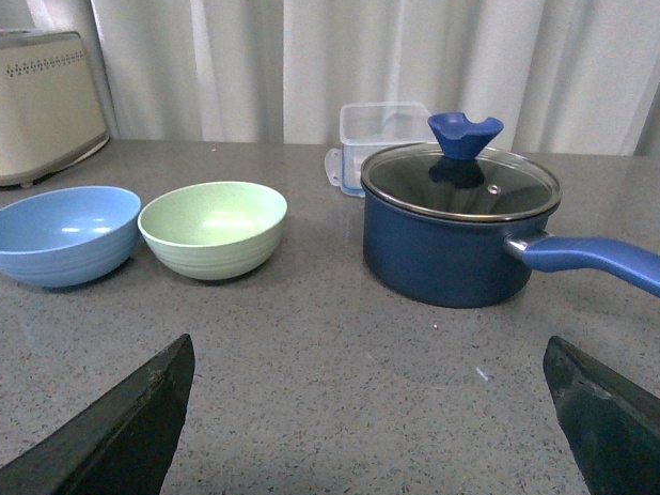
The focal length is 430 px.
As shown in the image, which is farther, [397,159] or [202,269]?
[397,159]

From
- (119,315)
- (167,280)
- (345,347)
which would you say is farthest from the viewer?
(167,280)

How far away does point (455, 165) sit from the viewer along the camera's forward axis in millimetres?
368

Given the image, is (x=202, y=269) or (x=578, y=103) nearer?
(x=202, y=269)

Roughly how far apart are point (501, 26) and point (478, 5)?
0.047 meters

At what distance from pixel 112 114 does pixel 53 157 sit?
18.0 centimetres

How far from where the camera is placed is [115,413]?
0.234 feet

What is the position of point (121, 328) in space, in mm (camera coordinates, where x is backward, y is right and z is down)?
(-337, -167, 65)

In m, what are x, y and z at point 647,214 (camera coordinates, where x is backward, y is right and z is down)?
(-0.526, 0.394, -0.041)

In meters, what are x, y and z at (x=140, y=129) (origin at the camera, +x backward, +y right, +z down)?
(-0.773, -0.347, -0.215)

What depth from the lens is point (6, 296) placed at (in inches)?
14.68

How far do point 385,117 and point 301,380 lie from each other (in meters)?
0.546

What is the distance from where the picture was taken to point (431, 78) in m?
0.685

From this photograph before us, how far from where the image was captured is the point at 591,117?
700 millimetres

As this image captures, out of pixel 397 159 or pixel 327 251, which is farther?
pixel 327 251

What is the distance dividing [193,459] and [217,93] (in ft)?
2.063

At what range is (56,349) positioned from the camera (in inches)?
12.48

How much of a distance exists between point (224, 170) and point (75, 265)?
333mm

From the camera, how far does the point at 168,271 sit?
408 mm

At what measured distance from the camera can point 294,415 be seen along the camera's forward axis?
0.877 feet

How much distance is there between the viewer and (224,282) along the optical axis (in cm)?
39.3

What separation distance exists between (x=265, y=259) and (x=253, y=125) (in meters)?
0.444

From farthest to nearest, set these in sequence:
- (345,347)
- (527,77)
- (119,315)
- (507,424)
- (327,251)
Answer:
(527,77) > (327,251) > (119,315) > (345,347) > (507,424)
